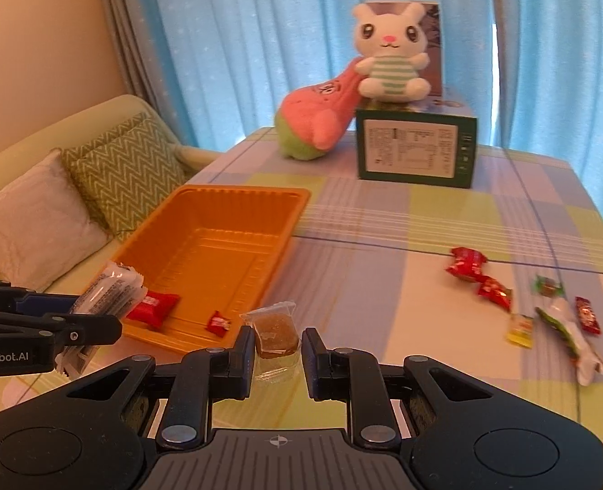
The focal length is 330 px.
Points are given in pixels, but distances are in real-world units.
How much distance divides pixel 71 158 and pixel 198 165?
513mm

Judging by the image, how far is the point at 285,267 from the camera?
0.439 m

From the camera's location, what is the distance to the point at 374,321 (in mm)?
356

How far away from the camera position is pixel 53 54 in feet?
3.458

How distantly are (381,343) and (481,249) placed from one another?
20.9 centimetres

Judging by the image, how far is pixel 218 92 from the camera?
1.234 meters

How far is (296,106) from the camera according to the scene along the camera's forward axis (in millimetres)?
631

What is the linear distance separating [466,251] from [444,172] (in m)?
0.209

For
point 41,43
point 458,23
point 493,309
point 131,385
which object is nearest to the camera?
point 131,385

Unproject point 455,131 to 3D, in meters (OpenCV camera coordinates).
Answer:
(0.250, -0.182, 0.487)

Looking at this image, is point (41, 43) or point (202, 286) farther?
point (41, 43)

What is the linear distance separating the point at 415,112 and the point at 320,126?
181 millimetres

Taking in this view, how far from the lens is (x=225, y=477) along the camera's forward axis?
0.044 meters

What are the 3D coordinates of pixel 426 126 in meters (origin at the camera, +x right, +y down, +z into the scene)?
(0.203, -0.191, 0.500)

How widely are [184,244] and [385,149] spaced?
362 mm

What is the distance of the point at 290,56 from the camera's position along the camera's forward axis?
89.9 cm

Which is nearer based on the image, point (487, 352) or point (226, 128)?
point (487, 352)

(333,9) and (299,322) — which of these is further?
(333,9)

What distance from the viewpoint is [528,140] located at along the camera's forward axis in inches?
27.42

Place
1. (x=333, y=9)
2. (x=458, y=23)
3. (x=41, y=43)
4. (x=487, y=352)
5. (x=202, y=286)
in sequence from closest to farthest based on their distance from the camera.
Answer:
(x=487, y=352) < (x=202, y=286) < (x=458, y=23) < (x=333, y=9) < (x=41, y=43)

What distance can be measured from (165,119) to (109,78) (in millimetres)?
410

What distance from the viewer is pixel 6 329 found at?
0.352ft

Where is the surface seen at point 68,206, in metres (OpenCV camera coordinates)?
(-0.833, -0.145, 1.013)
